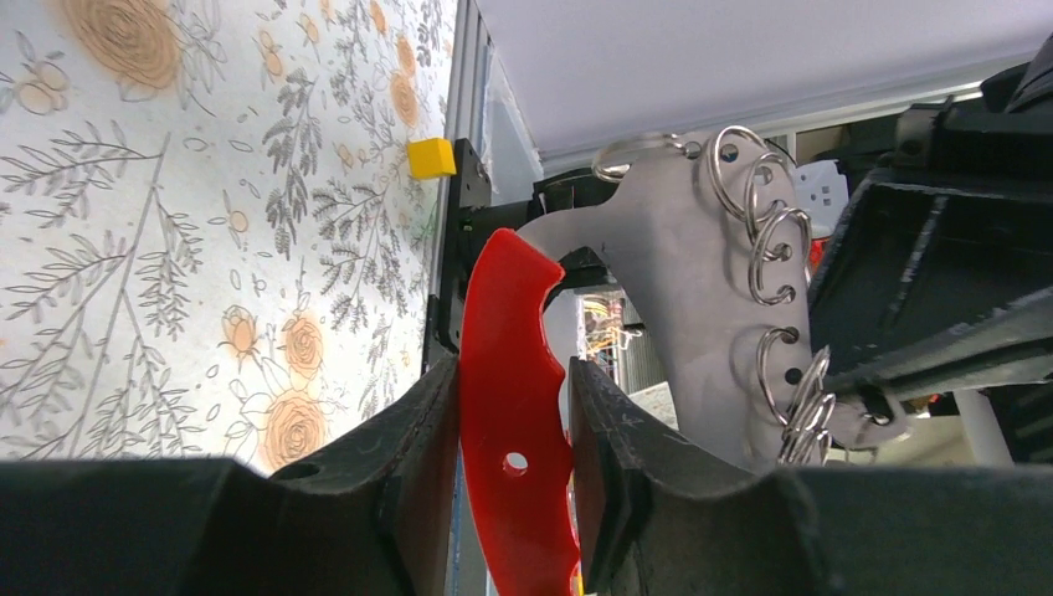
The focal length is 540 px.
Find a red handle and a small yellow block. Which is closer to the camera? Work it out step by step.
Red handle: at (513, 443), depth ≈ 12.8 cm
Small yellow block: at (429, 152), depth ≈ 38.6 cm
Depths: 12.8 < 38.6
Answer: red handle
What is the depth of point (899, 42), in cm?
65.2
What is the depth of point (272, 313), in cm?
23.8
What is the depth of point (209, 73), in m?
0.220
